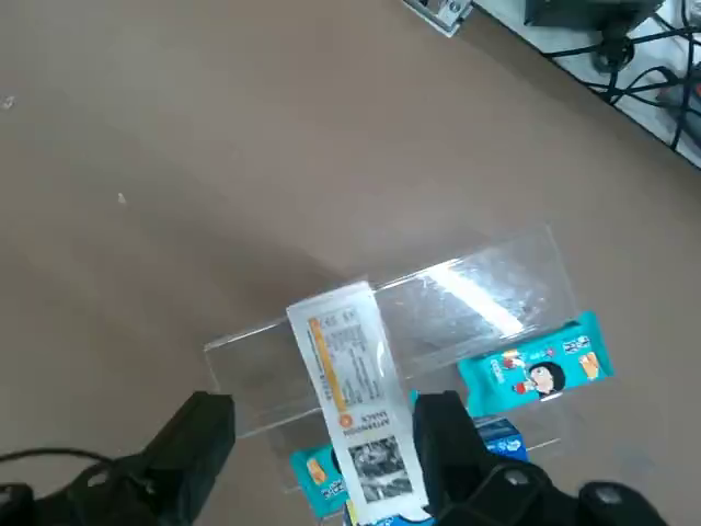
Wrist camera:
- Looking at this photo, what's the depth of the cookies at (353, 411), in cm? Reply in plain English.
- 17.1 cm or so.
- From where this photo was taken, how far away is the spot at pixel (200, 72), in cm? Reply in plain English.
- Roughly 48.4 cm.
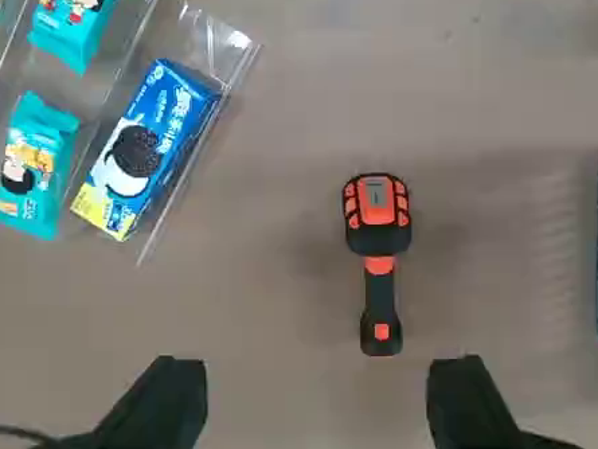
- Looking at this photo, what's the depth of the barcode scanner at (376, 253), in cm? Reply in plain English.
- 53.1 cm or so.
- From where this photo was taken, how far away is the spot at pixel (125, 221), in cm? Reply in plain English.
- Roughly 54.1 cm.
